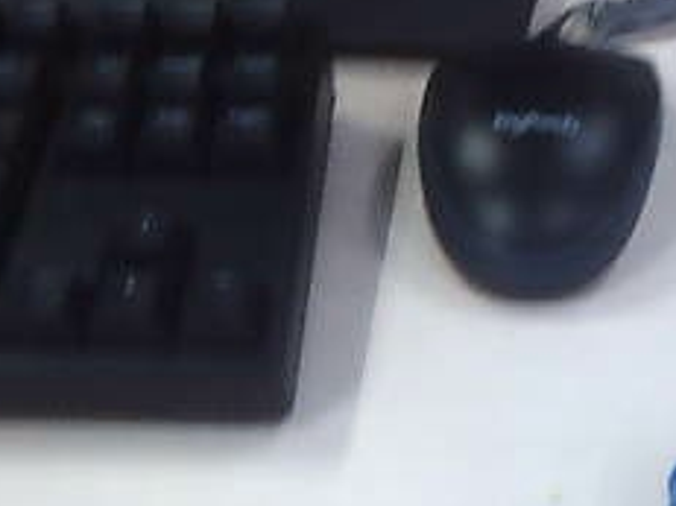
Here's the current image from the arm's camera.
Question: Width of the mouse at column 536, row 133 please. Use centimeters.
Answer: Probably around 6 cm.

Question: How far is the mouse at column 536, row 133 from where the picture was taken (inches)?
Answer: Maybe 13 in.

